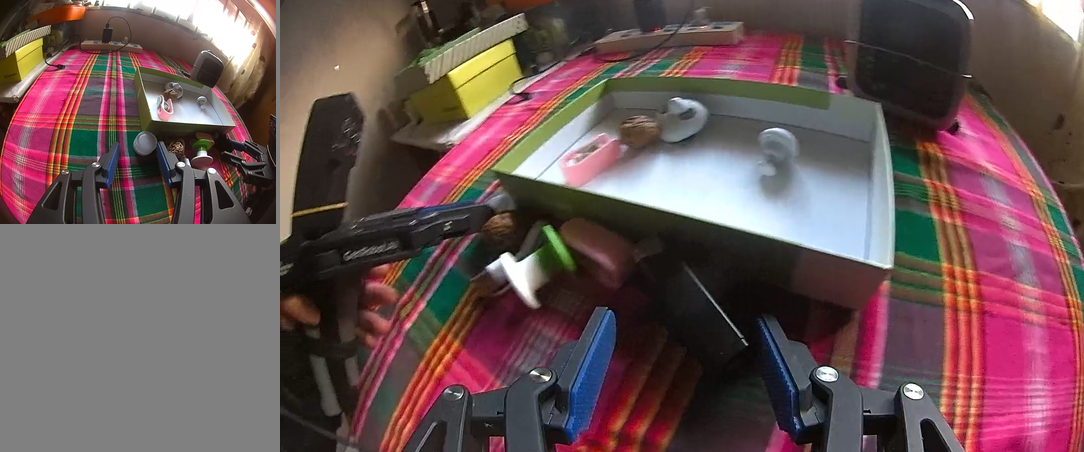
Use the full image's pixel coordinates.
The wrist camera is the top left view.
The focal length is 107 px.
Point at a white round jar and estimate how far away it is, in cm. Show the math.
Location: (145, 146)
Edges: (136, 152), (153, 134)
Size in the image = sqrt((153 - 136)^2 + (152 - 134)^2) = 25 px
True size: about 3.0 cm
Depth = focal length * true size / size in the image = 107 * 3.0 / 25 = 12.8 cm
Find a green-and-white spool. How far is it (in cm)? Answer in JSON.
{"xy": [201, 148], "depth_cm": 12.9}
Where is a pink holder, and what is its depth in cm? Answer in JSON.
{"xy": [164, 107], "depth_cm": 17.0}
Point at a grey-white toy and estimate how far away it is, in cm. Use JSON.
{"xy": [174, 87], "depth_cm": 22.0}
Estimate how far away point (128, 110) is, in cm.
17.0
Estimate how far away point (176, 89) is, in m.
0.219
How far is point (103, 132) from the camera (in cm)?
13.4
